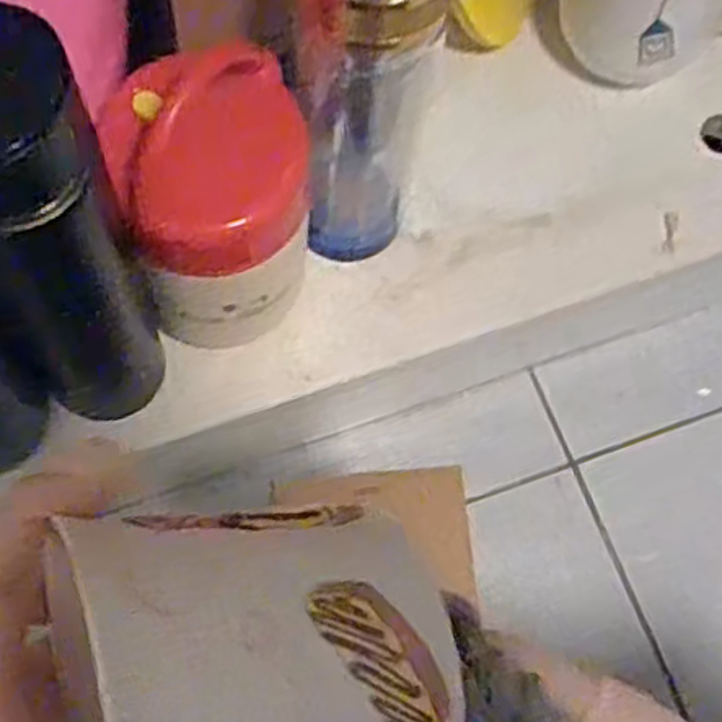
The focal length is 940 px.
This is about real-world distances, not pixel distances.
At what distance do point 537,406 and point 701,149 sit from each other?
18.3cm

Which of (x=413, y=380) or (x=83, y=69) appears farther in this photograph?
(x=413, y=380)

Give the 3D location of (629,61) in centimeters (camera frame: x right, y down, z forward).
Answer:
(15.4, -16.7, 60.2)

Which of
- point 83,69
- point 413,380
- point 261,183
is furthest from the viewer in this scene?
point 413,380

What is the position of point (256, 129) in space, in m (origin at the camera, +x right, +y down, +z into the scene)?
(-0.048, -0.099, 0.447)

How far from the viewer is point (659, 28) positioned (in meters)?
0.589

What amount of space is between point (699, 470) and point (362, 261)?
0.865 feet

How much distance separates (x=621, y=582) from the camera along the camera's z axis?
0.603 m

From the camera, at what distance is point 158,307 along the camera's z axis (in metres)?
0.466

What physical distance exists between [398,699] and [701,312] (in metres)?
0.552

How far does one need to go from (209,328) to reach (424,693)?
313mm

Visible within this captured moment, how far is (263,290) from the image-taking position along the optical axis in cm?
48.6

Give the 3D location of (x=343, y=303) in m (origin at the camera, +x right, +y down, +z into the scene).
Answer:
(-0.012, -0.029, 0.561)

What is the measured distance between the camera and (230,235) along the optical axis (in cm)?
46.1

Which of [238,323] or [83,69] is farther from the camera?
[238,323]

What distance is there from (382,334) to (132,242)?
0.179 meters

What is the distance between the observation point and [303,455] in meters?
0.633

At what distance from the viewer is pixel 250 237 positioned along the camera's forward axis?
1.527 ft

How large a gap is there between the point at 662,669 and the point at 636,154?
32.0 centimetres

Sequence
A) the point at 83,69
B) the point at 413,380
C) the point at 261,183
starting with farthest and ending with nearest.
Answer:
1. the point at 413,380
2. the point at 261,183
3. the point at 83,69

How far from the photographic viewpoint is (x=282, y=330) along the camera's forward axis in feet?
1.789

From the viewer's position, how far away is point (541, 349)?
66.1 centimetres
